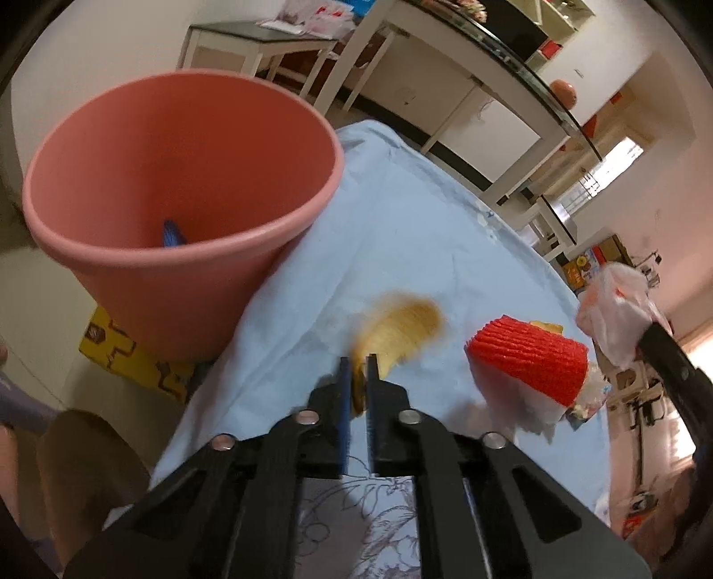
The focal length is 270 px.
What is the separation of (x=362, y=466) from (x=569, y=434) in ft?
0.887

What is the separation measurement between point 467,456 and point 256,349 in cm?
9.4

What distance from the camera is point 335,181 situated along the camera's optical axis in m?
0.148

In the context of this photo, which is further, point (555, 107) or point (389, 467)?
point (555, 107)

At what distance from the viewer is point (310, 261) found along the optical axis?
0.150 metres

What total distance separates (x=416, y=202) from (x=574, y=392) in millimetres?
215

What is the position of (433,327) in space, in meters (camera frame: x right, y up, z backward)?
(0.052, -0.023, -0.182)

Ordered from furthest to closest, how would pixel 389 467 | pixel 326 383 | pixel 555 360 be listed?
pixel 555 360 > pixel 326 383 > pixel 389 467

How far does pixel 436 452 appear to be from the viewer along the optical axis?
61 millimetres

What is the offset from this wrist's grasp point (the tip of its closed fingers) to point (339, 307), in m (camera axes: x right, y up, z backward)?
(-0.009, 0.027, -0.019)

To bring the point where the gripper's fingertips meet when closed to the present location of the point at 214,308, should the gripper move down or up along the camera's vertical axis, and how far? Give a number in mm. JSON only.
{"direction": "up", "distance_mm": 26}

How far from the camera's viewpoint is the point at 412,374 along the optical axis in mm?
157

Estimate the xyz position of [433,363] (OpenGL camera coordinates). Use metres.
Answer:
(0.049, -0.046, -0.168)

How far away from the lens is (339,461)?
6.4cm

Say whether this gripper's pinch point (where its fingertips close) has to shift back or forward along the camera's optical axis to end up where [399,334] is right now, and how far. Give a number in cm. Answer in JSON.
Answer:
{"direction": "forward", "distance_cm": 3.0}

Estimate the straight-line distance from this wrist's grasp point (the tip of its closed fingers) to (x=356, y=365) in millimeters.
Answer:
5

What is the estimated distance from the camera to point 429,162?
0.288 m

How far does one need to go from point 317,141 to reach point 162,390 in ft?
0.972

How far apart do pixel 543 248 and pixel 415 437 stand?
8.721ft

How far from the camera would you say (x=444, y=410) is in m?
0.153

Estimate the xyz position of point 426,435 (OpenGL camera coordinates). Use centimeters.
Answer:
(1.9, -4.0, -6.8)

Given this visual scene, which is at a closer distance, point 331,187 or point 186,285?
point 186,285

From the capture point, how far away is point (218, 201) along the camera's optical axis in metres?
0.268

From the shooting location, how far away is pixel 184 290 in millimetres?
103

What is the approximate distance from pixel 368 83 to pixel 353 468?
6.478ft

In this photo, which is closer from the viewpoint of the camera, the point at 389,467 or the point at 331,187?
the point at 389,467

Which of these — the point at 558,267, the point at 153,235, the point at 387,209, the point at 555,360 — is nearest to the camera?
the point at 555,360
